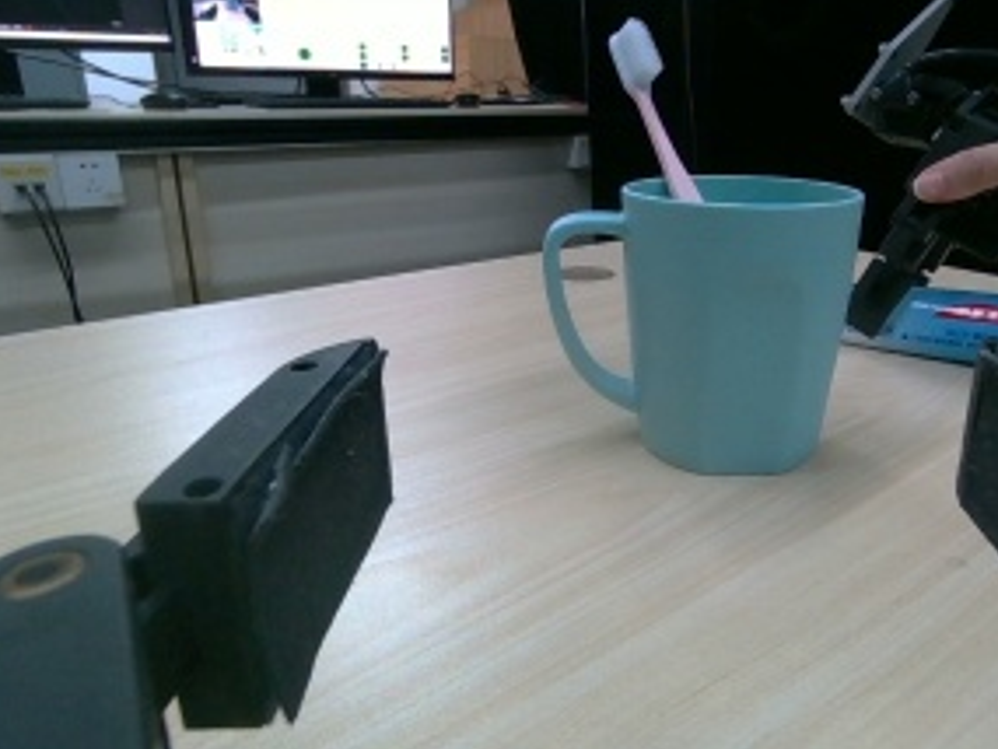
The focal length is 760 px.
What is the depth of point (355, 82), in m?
1.819
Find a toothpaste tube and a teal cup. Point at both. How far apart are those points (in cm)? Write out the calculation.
Toothpaste tube: pixel (947, 323), depth ~ 38.5 cm
Teal cup: pixel (740, 260), depth ~ 24.6 cm
Offset in the image plane ~ 13.2 cm
Depth offset = 38.5 - 24.6 = 13.9 cm
Distance = sqrt(offset in the image plane**2 + depth offset**2) = sqrt(13.2**2 + 13.9**2) = 19.2 cm
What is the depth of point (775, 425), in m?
0.273
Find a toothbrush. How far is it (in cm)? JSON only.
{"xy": [632, 43], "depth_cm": 31.2}
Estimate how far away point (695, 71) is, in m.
1.557
